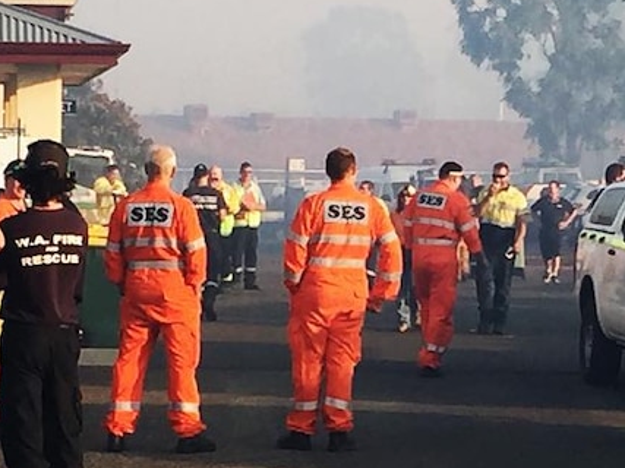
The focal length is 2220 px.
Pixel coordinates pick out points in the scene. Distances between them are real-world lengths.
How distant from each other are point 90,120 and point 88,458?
5655 centimetres

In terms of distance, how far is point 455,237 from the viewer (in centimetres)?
1982

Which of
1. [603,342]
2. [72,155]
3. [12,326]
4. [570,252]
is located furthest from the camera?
[570,252]

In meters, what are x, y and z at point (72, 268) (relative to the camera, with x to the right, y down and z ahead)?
(-1.15, 0.17, 10.66)

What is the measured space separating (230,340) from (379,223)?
9767 millimetres

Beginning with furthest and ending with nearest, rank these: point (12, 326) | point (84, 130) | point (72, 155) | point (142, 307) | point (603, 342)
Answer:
1. point (84, 130)
2. point (72, 155)
3. point (603, 342)
4. point (142, 307)
5. point (12, 326)

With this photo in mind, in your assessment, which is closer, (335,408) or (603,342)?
(335,408)

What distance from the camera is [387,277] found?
574 inches

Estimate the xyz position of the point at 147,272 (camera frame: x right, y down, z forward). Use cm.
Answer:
(-101, 24, 1349)

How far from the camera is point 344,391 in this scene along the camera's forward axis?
14.1 meters

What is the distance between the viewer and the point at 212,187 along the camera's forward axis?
29.0 m

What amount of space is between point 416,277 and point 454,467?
6655mm

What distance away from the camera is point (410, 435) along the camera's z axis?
1497 cm

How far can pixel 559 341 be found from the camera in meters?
24.5

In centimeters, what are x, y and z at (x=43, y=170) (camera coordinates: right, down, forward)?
(-129, -31, 1067)

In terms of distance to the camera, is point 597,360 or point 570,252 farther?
point 570,252

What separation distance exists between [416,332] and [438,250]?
6.05m

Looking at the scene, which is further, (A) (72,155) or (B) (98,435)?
(A) (72,155)

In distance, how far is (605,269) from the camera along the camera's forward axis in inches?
756

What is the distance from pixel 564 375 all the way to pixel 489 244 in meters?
5.38

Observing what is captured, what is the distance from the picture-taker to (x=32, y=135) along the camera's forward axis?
94.4ft

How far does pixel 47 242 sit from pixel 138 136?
207 ft

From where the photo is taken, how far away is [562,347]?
2357cm
